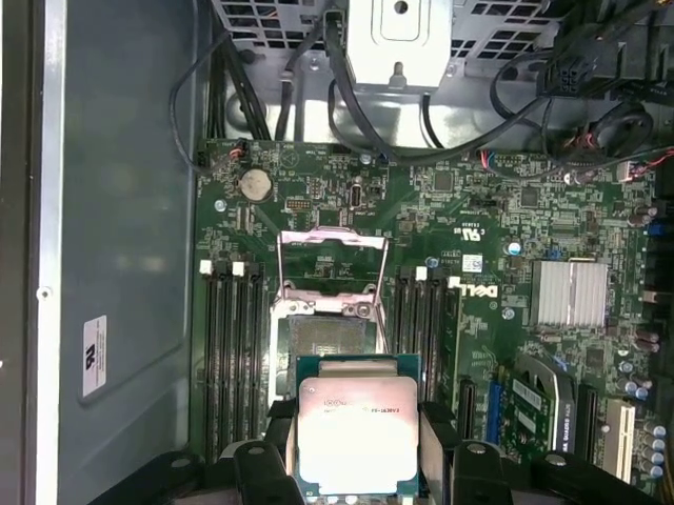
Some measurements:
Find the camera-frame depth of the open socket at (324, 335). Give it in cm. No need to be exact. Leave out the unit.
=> 28
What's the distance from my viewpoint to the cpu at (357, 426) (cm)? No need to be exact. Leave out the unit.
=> 14
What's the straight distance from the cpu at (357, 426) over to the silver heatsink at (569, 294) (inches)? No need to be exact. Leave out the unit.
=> 8
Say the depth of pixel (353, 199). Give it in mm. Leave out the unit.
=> 269
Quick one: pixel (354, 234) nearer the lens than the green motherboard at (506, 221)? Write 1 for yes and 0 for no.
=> 1
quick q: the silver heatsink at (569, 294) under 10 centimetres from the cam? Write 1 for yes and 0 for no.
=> 0
